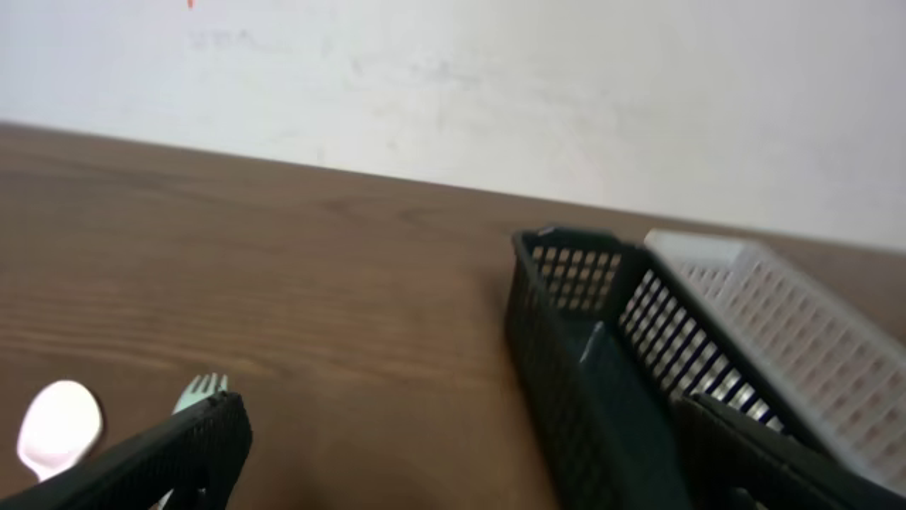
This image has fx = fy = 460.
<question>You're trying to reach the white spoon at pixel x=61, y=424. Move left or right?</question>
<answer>Left, I think.</answer>
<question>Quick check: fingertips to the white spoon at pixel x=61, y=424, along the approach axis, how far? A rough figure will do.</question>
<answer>Approx. 11 cm.</answer>
